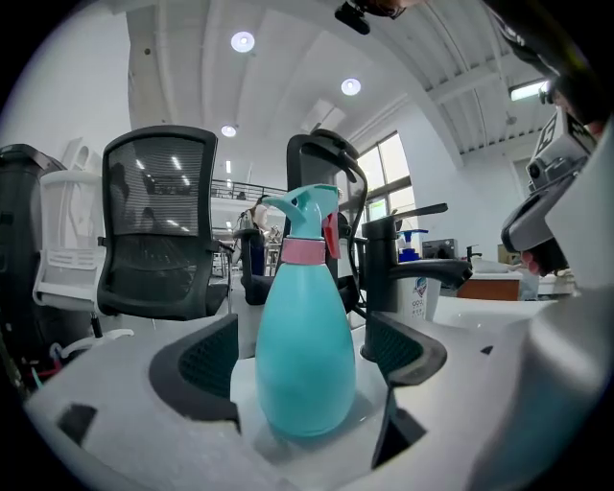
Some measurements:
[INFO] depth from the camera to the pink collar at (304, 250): 0.08 m
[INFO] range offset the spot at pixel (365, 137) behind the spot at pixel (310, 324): 3.89 m
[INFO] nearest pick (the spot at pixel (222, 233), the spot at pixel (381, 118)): the spot at pixel (381, 118)
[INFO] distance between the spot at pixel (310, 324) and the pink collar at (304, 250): 0.04 m
